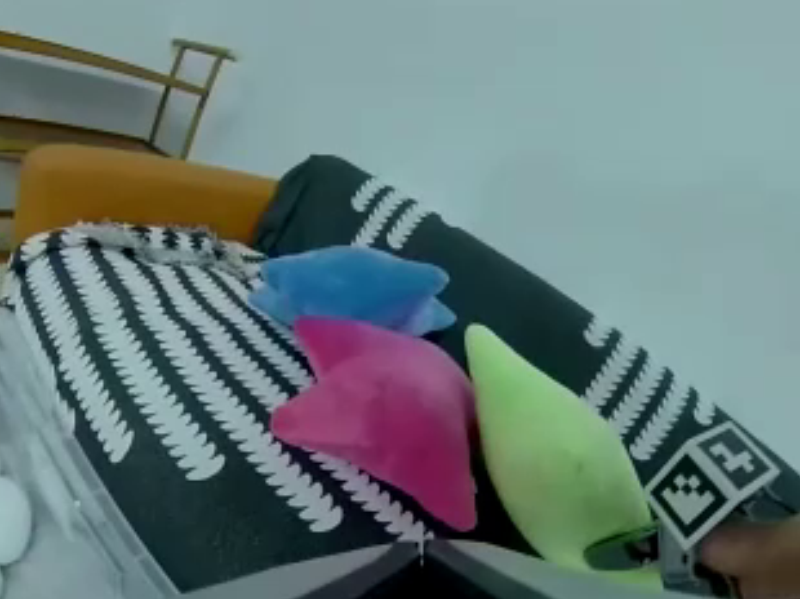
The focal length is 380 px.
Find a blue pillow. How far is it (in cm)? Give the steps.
Position in the image: (349, 290)
Edges: (259, 282), (442, 294)
Apparent size = √((442 − 259)² + (294 − 282)²) = 183 px
Physical size ≈ 26.1 cm
Distance = focal length × physical size / apparent size = 380 × 26.1 / 183 = 54.2 cm
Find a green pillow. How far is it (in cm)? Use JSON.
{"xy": [548, 445], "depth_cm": 38.5}
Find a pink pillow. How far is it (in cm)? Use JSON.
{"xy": [383, 414], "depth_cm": 41.6}
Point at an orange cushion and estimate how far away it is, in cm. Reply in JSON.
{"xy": [135, 187], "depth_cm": 57.8}
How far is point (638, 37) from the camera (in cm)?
66.3
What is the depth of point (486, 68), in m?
0.801
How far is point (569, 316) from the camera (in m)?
0.766
